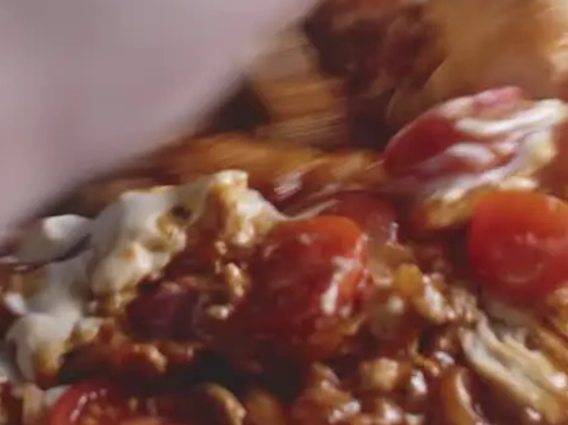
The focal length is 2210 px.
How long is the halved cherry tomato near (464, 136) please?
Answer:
roughly 3 centimetres
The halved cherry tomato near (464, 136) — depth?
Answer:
roughly 39 centimetres
